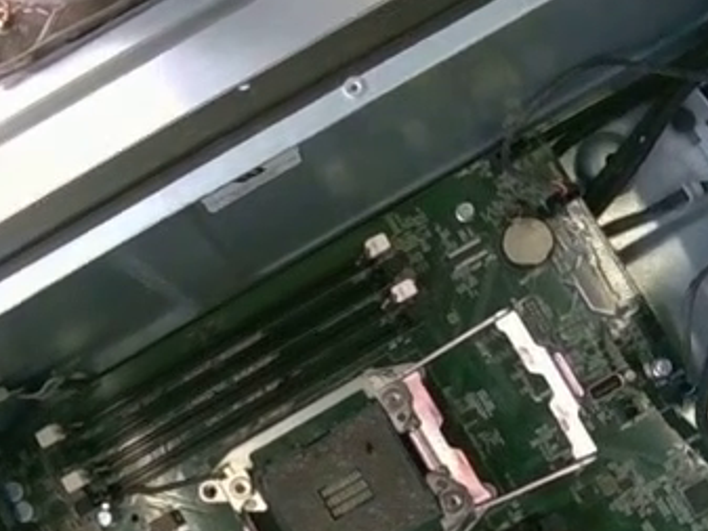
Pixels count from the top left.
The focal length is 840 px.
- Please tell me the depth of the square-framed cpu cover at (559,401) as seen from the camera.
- The square-framed cpu cover at (559,401) sits about 11.3 in away.
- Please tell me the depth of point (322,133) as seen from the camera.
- Point (322,133) sits about 7.9 in away.
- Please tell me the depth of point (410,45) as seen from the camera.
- Point (410,45) sits about 7.9 in away.
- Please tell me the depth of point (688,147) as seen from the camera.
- Point (688,147) sits about 14.4 in away.
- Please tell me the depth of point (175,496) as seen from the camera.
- Point (175,496) sits about 12.8 in away.
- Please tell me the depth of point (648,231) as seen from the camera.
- Point (648,231) sits about 14.1 in away.
